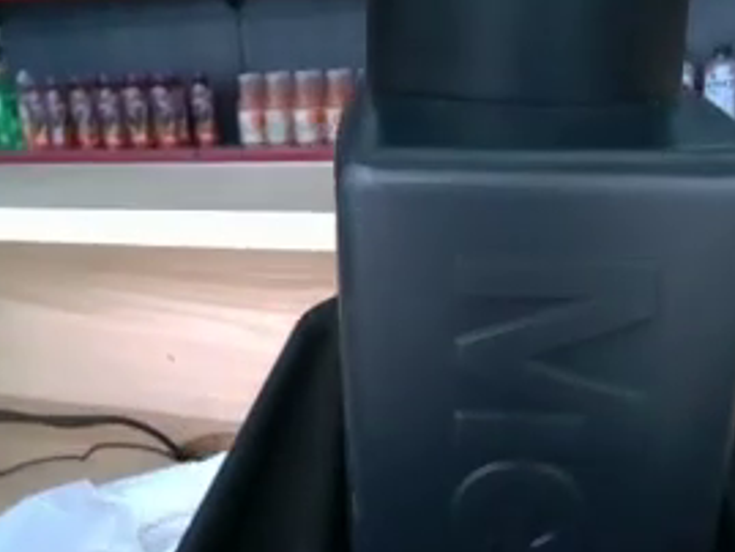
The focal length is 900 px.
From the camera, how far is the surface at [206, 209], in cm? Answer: That's 47.5 cm.
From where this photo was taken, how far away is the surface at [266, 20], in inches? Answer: The camera is 78.9 in from the surface at [266, 20].
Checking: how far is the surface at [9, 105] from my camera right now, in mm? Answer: It's about 2110 mm away.
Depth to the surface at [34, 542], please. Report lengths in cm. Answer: Looks like 31.1 cm.
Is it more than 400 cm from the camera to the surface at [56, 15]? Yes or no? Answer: no
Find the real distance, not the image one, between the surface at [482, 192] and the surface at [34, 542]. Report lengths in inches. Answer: That's roughly 11.4 in.
